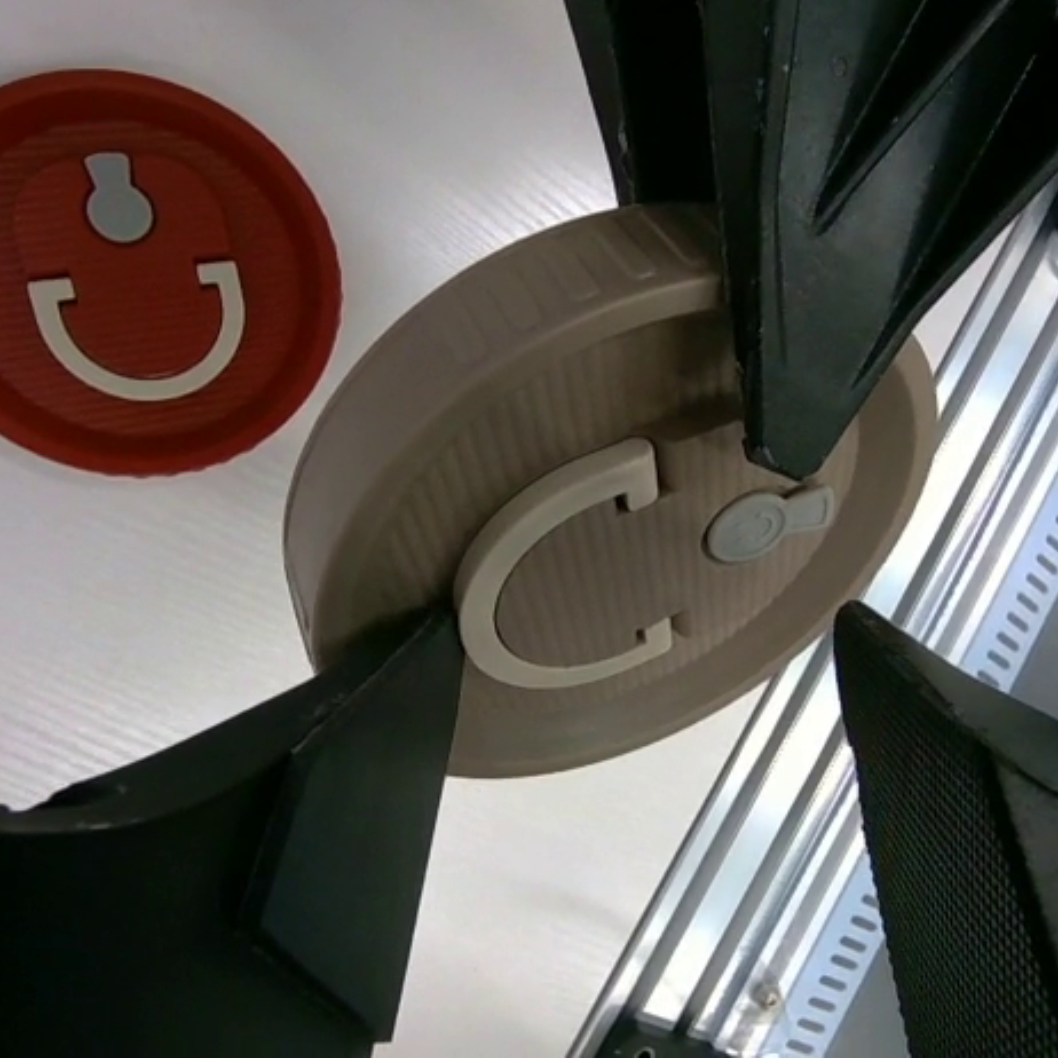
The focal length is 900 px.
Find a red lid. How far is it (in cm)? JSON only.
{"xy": [115, 257], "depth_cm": 25.5}
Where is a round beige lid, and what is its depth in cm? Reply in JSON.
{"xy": [527, 461], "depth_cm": 12.3}
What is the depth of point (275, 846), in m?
0.08
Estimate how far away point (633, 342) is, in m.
0.12
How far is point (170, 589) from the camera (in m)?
0.29
